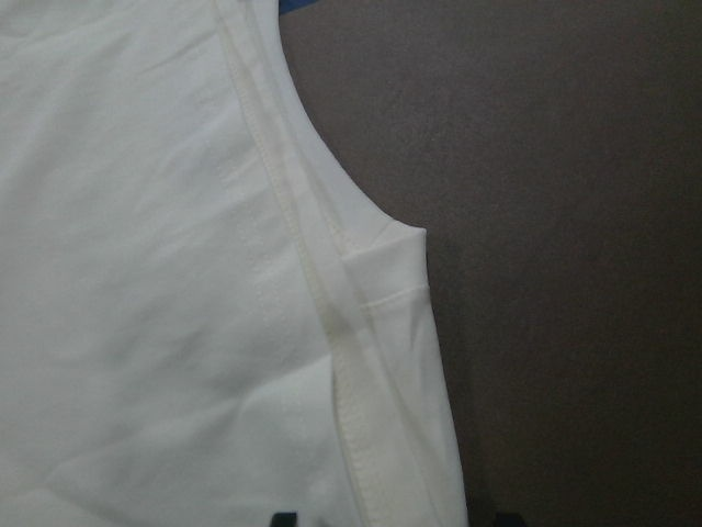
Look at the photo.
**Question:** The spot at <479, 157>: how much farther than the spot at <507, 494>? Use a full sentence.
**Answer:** How much farther the spot at <479, 157> is than the spot at <507, 494> from the camera: 4.7 cm.

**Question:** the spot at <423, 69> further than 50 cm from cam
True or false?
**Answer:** false

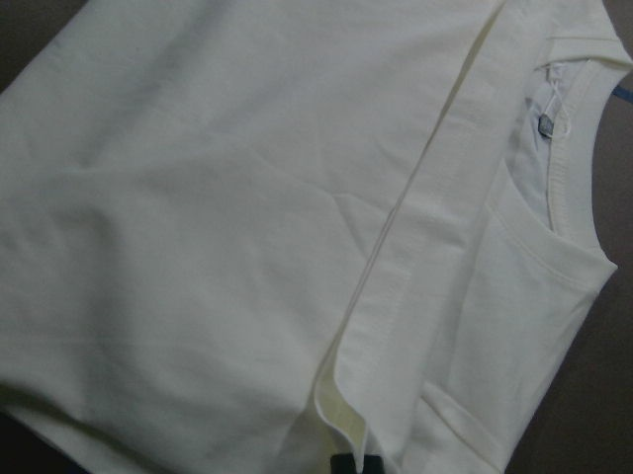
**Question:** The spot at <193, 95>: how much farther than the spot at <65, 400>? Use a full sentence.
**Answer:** How much farther the spot at <193, 95> is than the spot at <65, 400> from the camera: 6.6 cm.

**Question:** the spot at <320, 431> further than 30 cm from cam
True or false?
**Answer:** false

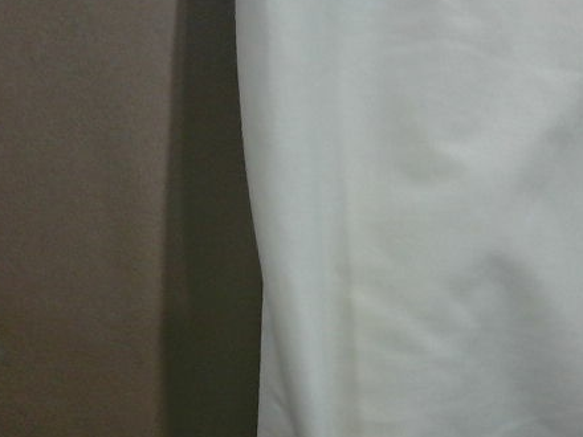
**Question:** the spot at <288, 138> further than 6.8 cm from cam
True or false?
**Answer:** true

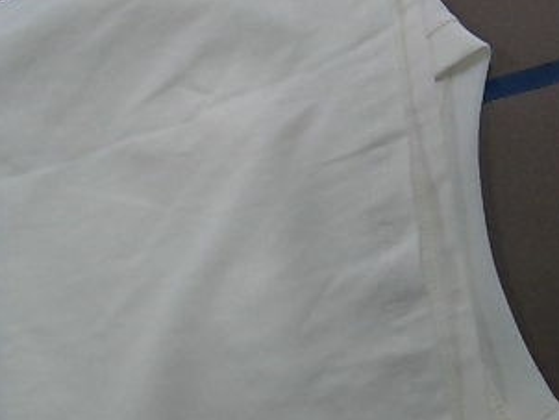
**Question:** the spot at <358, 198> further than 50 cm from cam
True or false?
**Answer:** false

